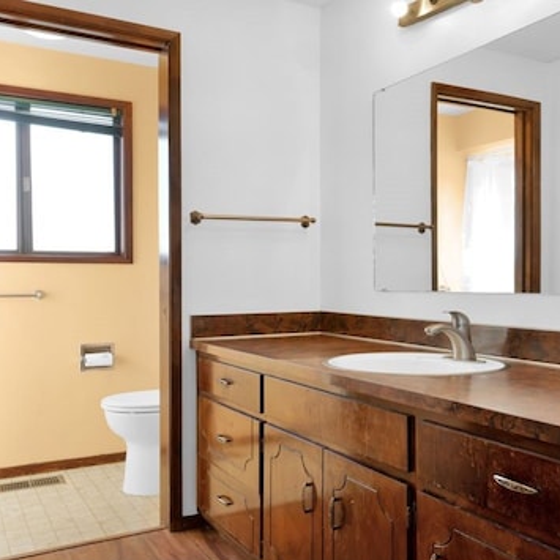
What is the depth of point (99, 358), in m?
3.56
